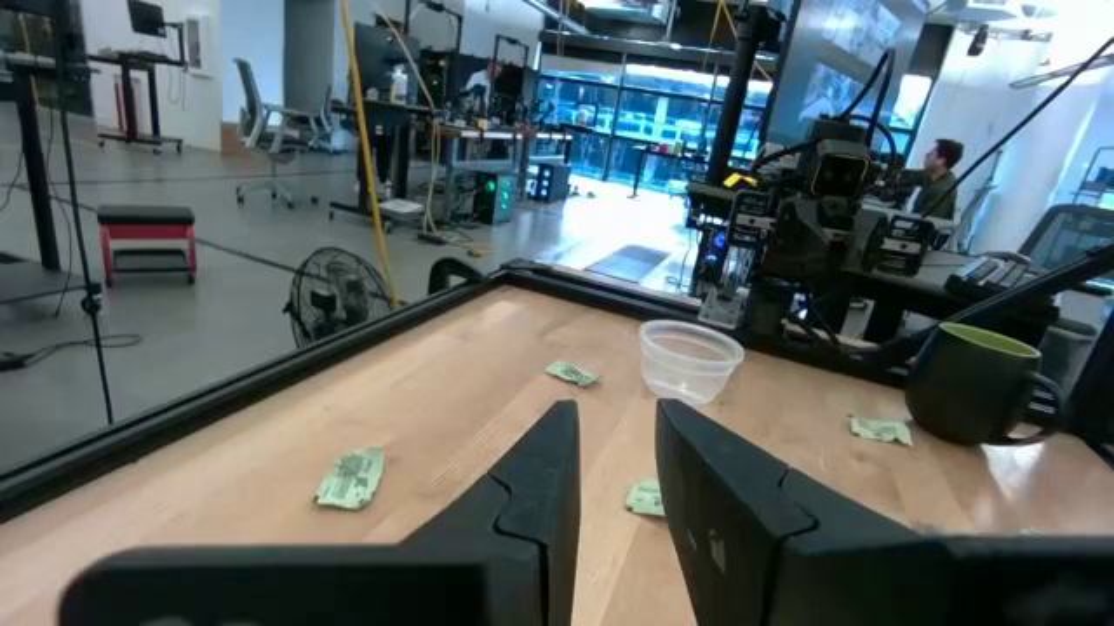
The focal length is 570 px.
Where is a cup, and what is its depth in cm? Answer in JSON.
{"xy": [972, 379], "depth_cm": 54.2}
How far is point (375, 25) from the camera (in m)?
4.557
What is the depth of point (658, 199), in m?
5.164
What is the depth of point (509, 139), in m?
4.959
